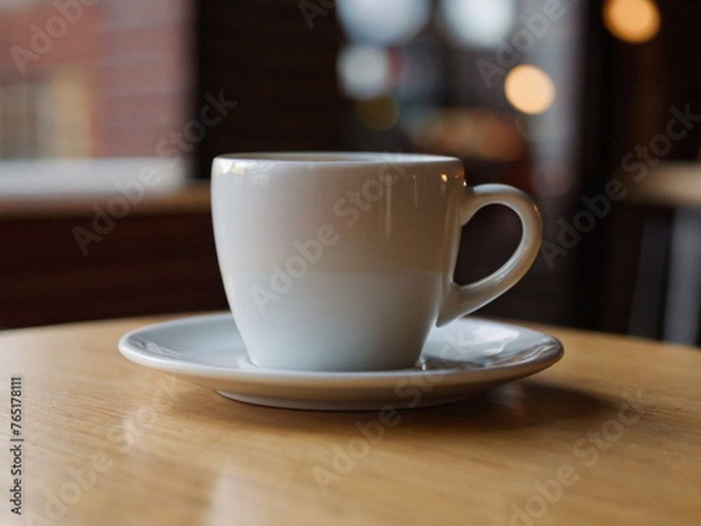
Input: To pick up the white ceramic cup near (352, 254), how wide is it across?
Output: About 7.2 centimetres.
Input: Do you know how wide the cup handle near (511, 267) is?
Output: About 2.9 centimetres.
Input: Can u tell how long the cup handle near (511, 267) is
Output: About 5.5 centimetres.
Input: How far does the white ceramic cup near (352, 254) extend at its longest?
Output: About 10.6 centimetres.
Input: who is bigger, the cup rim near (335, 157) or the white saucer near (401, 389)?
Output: The white saucer.
